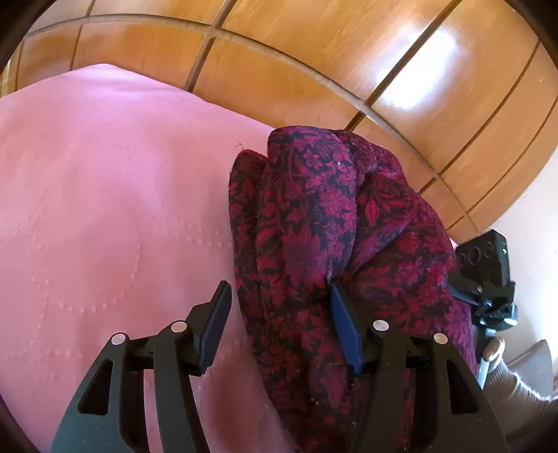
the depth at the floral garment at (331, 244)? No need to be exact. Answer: roughly 12 centimeters
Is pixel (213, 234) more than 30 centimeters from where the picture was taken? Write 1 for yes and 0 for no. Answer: 0
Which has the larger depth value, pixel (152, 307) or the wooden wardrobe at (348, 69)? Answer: the wooden wardrobe at (348, 69)
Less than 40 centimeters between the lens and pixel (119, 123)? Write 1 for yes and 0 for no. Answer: 1
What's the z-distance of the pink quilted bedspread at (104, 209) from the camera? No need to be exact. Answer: roughly 12 centimeters
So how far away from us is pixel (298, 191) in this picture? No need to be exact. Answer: roughly 13 centimeters
